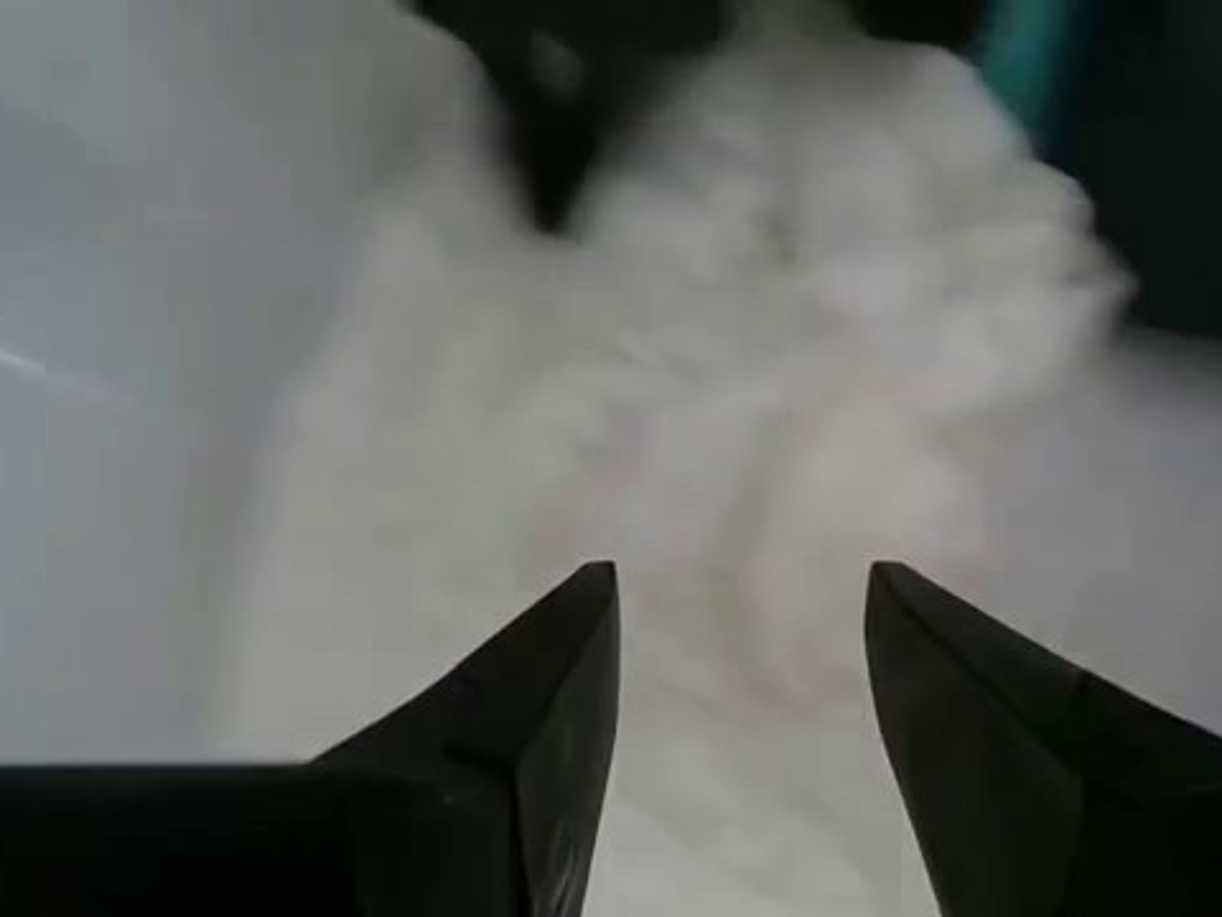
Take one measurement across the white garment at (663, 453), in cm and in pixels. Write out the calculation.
Physical size ≈ 19.9 cm
Opposite edges: (325, 355), (985, 547)
Apparent size = √((985 - 325)² + (547 - 355)²) = 687 px
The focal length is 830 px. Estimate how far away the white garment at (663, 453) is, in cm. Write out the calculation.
Distance = focal length · physical size / apparent size = 830 · 19.9 / 687 = 24.0 cm
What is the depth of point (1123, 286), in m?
0.24
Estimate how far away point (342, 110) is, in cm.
24.2
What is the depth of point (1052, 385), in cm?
24.5
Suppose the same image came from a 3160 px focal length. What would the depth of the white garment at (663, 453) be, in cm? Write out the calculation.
Distance = focal length · physical size / apparent size = 3160 · 19.9 / 687 = 91.5 cm
